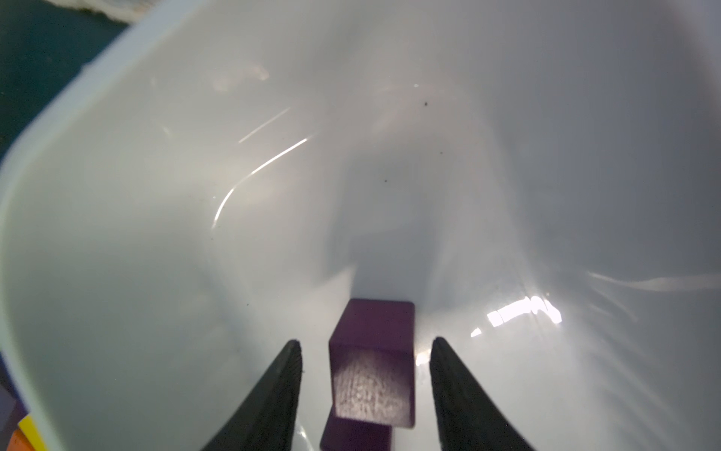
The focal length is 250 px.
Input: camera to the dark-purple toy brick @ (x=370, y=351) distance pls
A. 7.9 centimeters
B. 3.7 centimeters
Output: A
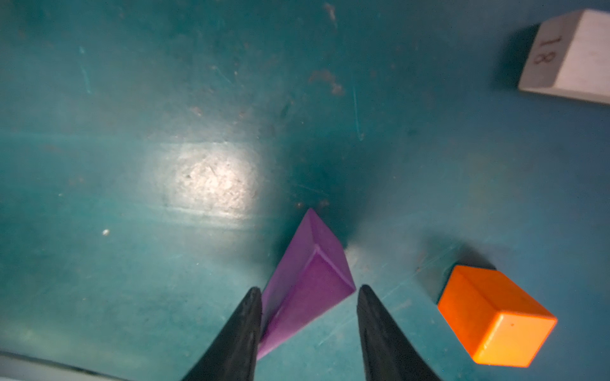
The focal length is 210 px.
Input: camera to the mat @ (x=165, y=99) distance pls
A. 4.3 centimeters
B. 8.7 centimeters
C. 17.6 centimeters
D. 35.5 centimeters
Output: B
